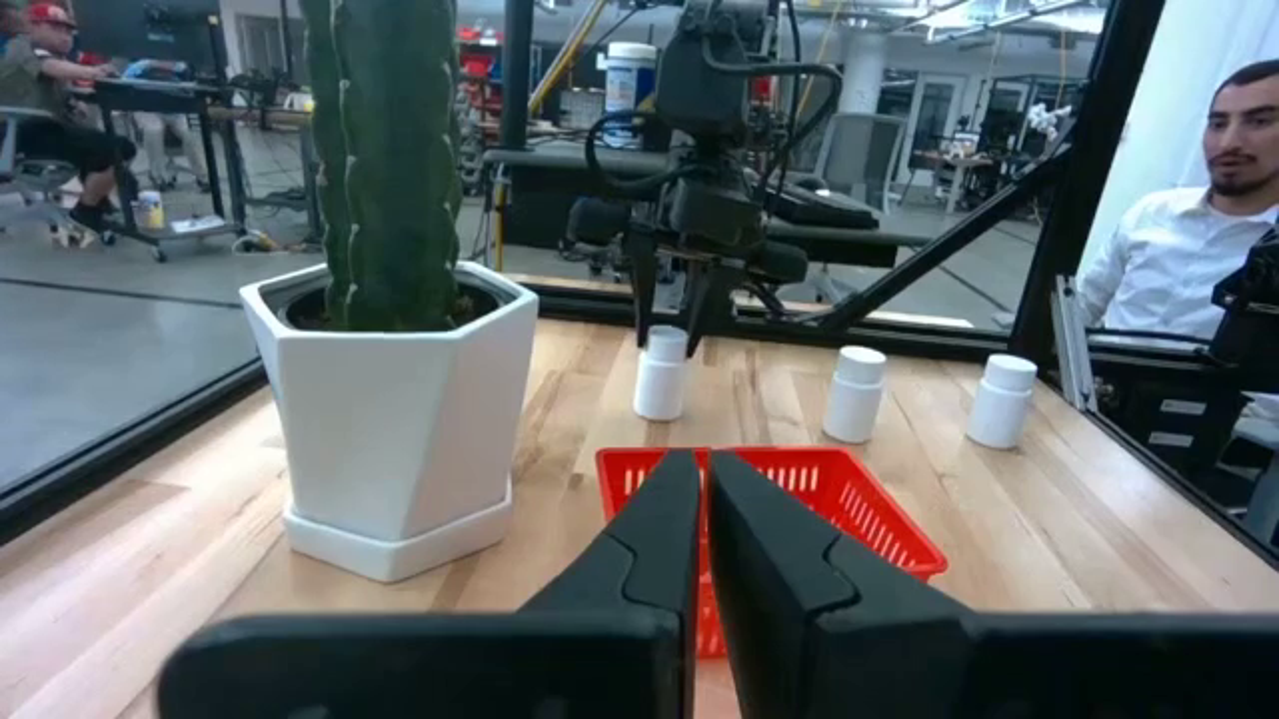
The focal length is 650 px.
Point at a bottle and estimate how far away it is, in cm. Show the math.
Pixel: (854, 396)
Opposite edges: (829, 388), (880, 401)
Span in pixels = sqrt((880 - 829)**2 + (401 - 388)**2) = 53 px
Real span ~ 4.2 cm
Depth = focal length * real span / span in pixels = 650 * 4.2 / 53 = 51.5 cm
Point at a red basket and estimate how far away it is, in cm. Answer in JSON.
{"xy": [820, 472], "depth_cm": 40.3}
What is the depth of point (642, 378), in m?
0.546
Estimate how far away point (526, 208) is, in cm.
118.2
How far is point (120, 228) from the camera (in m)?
3.408
